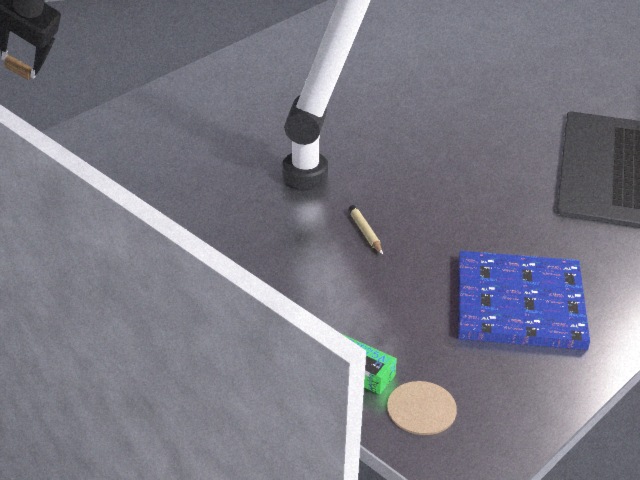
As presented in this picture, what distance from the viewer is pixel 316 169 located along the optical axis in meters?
1.93

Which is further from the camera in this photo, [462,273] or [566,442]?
[462,273]

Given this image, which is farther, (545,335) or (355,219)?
(355,219)

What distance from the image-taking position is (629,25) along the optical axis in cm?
246.5

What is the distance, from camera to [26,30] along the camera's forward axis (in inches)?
70.31

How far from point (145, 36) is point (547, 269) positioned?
2719mm

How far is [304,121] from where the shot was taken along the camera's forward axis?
1852 millimetres

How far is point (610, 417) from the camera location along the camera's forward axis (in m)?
2.63

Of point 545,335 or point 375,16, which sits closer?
point 545,335

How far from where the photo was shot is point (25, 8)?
1.75 m

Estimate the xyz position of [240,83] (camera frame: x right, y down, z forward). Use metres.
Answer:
(-0.168, -0.330, 2.230)

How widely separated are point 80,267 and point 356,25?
0.76 metres

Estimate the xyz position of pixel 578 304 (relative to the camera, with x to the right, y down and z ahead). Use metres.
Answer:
(0.411, 0.103, 1.682)

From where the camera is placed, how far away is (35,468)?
163.2 cm

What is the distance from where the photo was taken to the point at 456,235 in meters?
1.84

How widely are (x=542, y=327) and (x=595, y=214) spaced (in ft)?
1.09

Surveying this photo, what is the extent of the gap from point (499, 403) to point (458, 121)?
758 mm
